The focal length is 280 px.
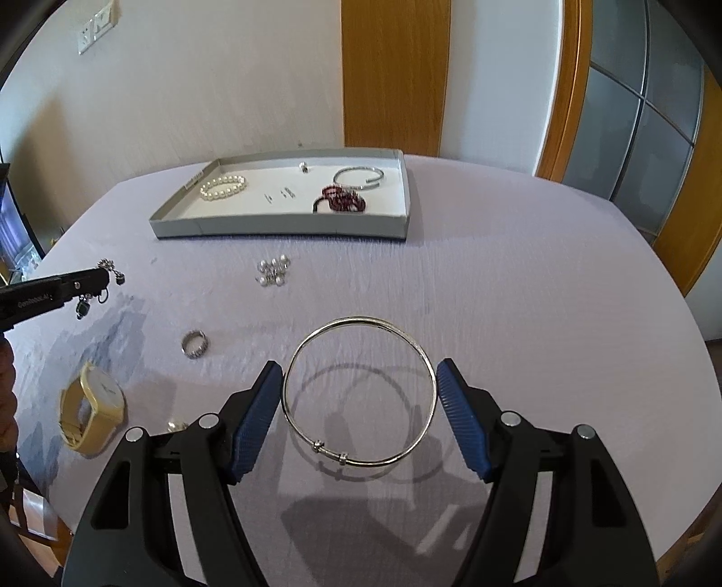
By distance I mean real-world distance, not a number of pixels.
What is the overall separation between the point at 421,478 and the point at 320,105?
506 mm

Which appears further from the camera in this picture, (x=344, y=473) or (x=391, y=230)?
(x=391, y=230)

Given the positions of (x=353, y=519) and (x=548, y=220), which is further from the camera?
(x=548, y=220)

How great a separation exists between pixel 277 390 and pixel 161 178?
22.05 inches

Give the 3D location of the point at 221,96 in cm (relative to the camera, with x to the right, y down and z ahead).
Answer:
(-25.6, -36.5, 36.9)

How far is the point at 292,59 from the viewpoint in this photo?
0.324 meters

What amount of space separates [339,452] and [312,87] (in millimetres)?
493

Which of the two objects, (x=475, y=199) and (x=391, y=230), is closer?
(x=391, y=230)

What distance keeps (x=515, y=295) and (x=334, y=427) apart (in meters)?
0.178

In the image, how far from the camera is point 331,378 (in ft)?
0.547

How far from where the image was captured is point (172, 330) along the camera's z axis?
0.615ft

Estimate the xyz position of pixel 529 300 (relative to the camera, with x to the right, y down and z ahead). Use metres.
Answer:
(0.147, 0.005, 0.208)

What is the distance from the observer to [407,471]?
0.419 ft

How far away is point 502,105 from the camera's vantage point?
0.339m

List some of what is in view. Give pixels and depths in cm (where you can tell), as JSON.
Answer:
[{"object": "lilac table", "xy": [518, 280], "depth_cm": 22.4}, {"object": "silver bangle", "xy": [358, 393]}, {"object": "small ring", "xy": [194, 344]}, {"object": "grey tray", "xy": [280, 225], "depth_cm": 25.1}]

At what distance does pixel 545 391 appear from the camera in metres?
0.153

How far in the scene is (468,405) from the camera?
0.270 feet

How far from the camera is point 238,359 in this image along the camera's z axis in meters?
0.174
